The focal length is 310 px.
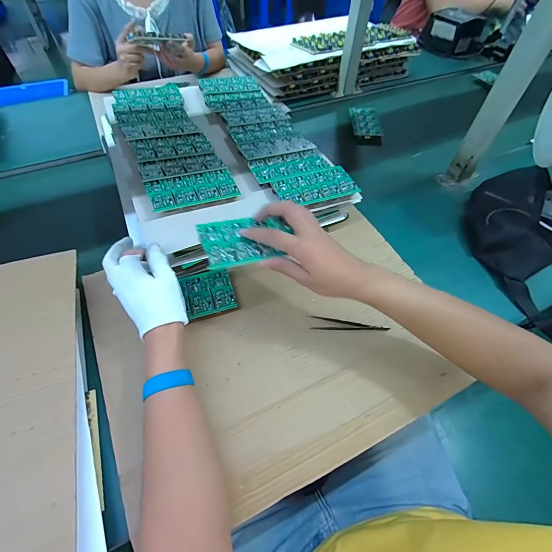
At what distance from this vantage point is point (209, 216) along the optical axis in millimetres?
480

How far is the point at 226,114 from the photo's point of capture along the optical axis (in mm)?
653

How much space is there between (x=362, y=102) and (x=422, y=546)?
0.97m

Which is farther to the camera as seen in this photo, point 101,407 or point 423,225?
point 423,225

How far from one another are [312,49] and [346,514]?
3.519 ft

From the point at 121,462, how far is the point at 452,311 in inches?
16.85

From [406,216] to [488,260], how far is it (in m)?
0.17

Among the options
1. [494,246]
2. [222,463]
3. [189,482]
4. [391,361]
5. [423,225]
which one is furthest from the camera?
[423,225]

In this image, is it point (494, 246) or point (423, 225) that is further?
point (423, 225)

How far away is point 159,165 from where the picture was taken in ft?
1.69

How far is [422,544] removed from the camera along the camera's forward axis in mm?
326

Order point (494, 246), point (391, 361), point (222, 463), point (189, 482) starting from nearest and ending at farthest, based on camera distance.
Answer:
point (189, 482)
point (222, 463)
point (391, 361)
point (494, 246)

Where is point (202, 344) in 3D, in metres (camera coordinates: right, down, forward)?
(-0.106, 0.099, 0.441)

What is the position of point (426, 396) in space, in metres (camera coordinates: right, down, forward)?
(0.208, 0.168, 0.425)

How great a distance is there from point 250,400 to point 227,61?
3.566 feet

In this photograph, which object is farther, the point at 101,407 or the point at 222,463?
the point at 101,407

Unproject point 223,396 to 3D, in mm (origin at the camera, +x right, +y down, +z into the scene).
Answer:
(-71, 162, 412)

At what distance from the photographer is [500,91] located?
546mm

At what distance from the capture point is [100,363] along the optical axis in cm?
42.9

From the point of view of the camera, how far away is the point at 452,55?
1.12m

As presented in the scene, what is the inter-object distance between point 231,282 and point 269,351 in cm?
12.9

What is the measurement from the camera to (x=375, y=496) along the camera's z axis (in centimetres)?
48.9

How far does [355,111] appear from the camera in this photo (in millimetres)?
833
